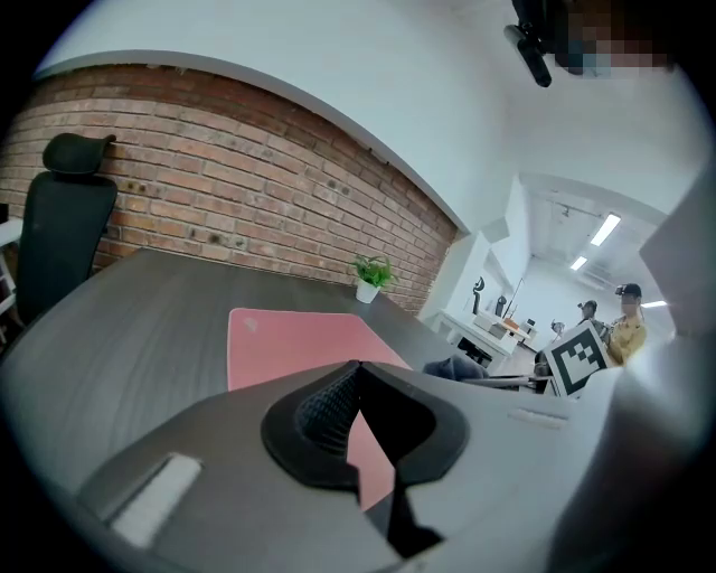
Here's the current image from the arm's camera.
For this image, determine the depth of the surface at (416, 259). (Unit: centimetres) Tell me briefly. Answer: From the viewpoint of this photo, the surface at (416, 259) is 115.7 centimetres away.
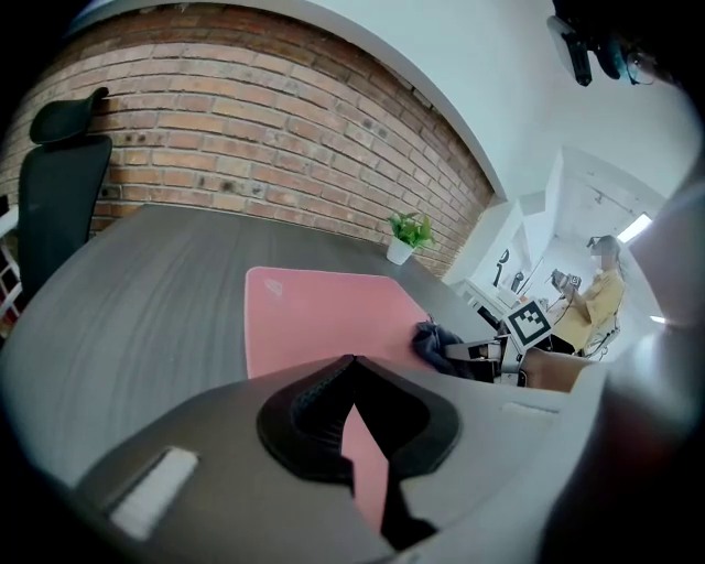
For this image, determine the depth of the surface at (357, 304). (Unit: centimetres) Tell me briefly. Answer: From the viewpoint of this photo, the surface at (357, 304) is 33.6 centimetres away.
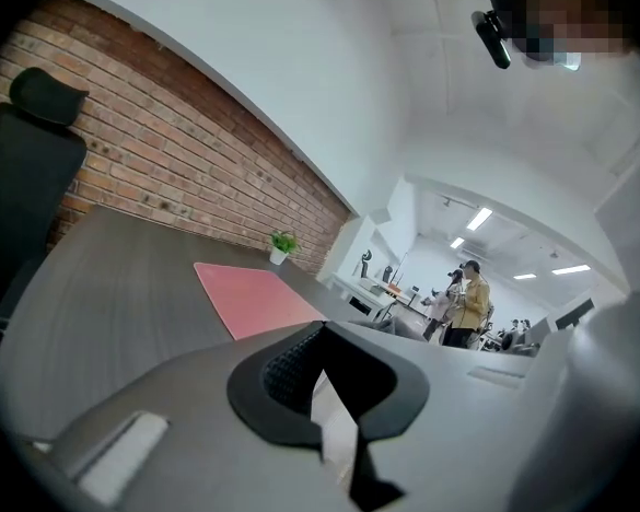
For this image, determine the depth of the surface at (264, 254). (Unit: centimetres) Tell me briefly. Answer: From the viewpoint of this photo, the surface at (264, 254) is 104.9 centimetres away.
